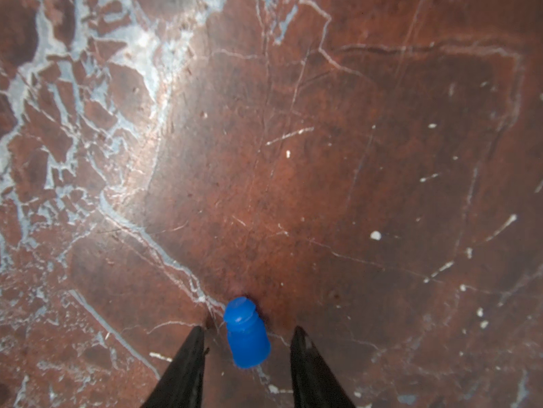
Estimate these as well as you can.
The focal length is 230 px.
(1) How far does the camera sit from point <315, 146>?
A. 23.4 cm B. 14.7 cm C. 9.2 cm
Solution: C.
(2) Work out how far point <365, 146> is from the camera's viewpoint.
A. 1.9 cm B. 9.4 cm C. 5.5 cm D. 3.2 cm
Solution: B.
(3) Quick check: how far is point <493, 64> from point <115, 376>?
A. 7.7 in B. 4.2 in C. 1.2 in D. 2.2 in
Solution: A.
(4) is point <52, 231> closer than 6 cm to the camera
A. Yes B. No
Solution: B.
